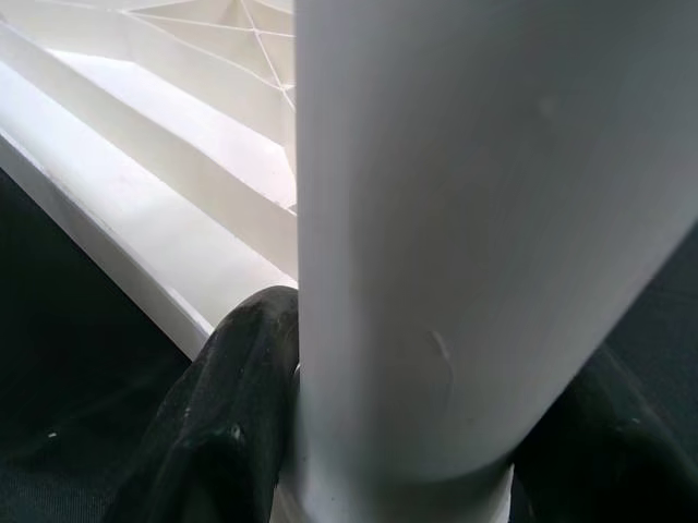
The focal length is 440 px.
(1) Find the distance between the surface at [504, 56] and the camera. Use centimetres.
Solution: Roughly 4.0 cm.
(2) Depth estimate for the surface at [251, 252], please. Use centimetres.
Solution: Roughly 18.0 cm.
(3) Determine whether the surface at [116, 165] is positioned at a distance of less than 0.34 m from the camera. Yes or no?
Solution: Yes.
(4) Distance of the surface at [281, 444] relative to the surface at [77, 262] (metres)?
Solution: Roughly 0.138 m.
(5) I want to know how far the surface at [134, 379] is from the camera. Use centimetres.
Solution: Roughly 13.6 cm.
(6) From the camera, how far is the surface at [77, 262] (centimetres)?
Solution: Roughly 16.5 cm.
